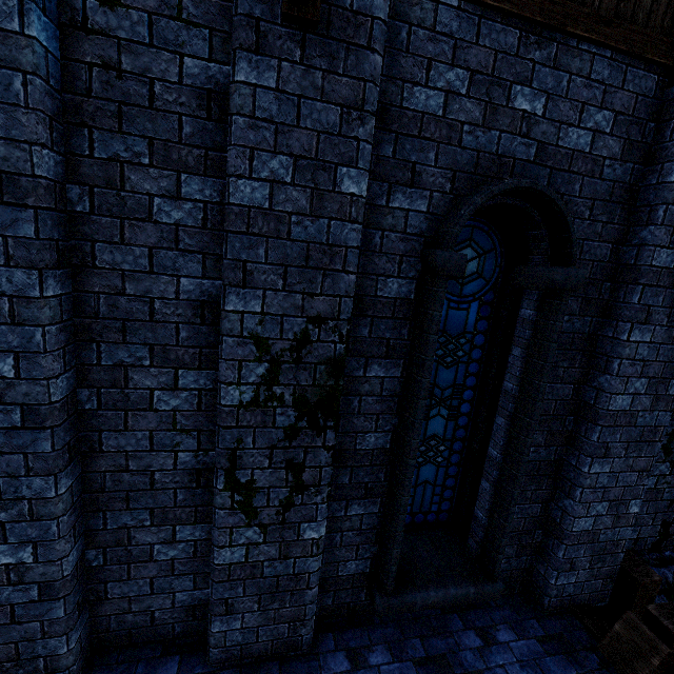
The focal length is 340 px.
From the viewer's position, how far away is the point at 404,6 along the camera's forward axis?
8.29ft

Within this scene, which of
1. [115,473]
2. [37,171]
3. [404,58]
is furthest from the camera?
[115,473]

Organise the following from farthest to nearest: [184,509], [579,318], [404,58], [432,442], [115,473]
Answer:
[432,442], [579,318], [184,509], [115,473], [404,58]

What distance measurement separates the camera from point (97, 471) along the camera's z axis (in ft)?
9.23

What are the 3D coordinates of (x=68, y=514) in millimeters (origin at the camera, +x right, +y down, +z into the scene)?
(-2097, 1388, 2637)

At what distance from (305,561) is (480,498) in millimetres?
2117

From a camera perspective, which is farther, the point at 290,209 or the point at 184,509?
the point at 184,509

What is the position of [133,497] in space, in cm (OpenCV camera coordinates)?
(-177, 140, 293)

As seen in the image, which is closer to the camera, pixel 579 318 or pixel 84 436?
pixel 84 436

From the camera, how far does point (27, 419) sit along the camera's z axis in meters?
2.35

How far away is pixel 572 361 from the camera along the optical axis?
12.0ft

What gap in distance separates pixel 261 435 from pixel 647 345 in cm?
391

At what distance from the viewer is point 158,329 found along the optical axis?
105 inches

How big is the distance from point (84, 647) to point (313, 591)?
6.90 ft

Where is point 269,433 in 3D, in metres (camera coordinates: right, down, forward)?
(-0.56, 0.79, 2.76)

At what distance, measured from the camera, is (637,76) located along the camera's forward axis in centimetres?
306

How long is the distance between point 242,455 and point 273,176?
215 cm

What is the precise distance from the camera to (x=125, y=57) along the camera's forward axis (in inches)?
88.2

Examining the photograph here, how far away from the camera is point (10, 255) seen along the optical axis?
6.92 ft

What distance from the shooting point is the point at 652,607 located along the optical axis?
11.2 feet

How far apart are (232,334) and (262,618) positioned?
275 centimetres

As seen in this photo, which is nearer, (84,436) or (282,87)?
(282,87)

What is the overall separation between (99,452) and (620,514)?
18.2ft
